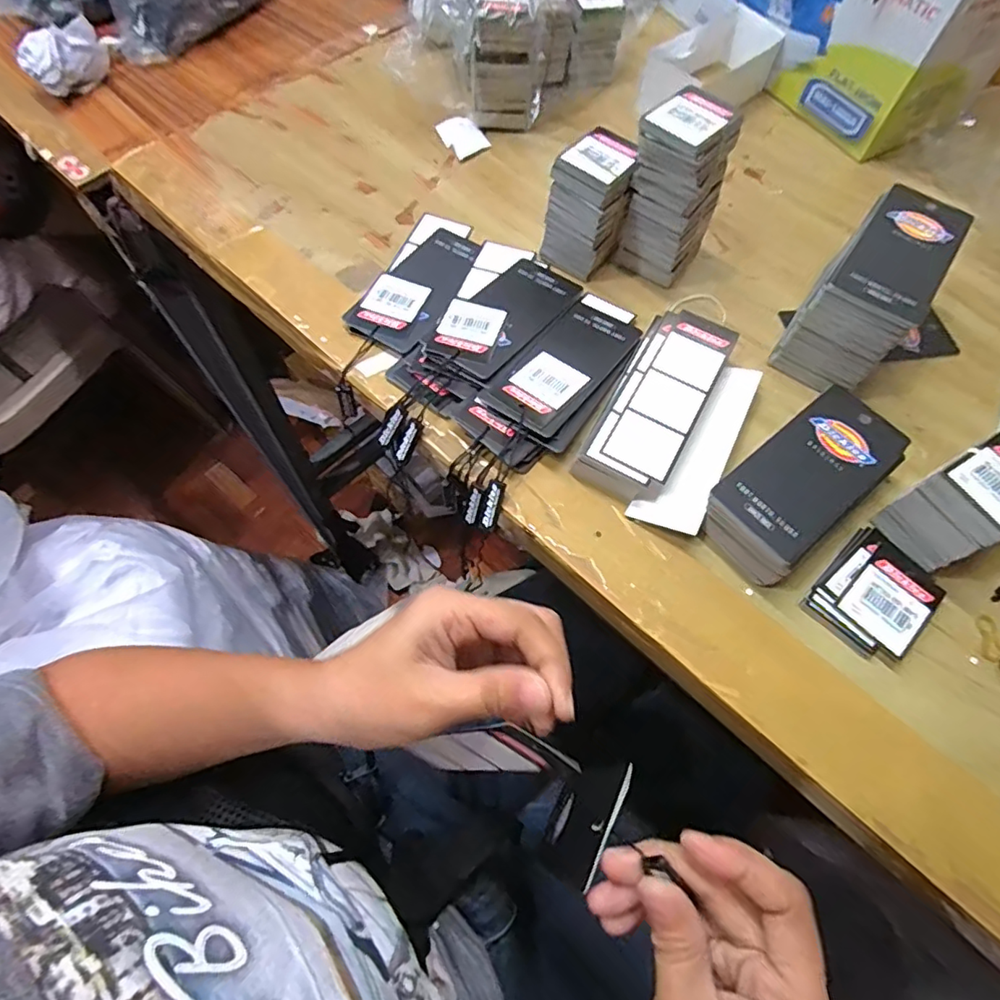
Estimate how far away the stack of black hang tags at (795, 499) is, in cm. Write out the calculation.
Endpoints: (724, 559), (874, 412)
Real size ≈ 11.1 cm
Size in pixels = sqrt((874 - 724)^2 + (559 - 412)^2) = 210 px
Focal length ≈ 570 px
Depth = focal length * real size / size in pixels = 570 * 11.1 / 210 = 30.1 cm
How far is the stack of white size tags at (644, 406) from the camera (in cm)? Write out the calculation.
Endpoints: (700, 316), (609, 494)
Real size ≈ 11.5 cm
Size in pixels = sqrt((700 - 609)^2 + (494 - 316)^2) = 200 px
Depth = focal length * real size / size in pixels = 570 * 11.5 / 200 = 32.8 cm
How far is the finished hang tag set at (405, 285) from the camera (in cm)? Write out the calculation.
Endpoints: (466, 234), (372, 341)
Real size ≈ 9.3 cm
Size in pixels = sqrt((466 - 372)^2 + (341 - 234)^2) = 142 px
Depth = focal length * real size / size in pixels = 570 * 9.3 / 142 = 37.3 cm
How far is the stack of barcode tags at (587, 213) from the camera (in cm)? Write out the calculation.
Endpoints: (599, 126), (573, 277)
Real size ≈ 9.8 cm
Size in pixels = sqrt((599 - 573)^2 + (277 - 126)^2) = 153 px
Depth = focal length * real size / size in pixels = 570 * 9.8 / 153 = 36.5 cm
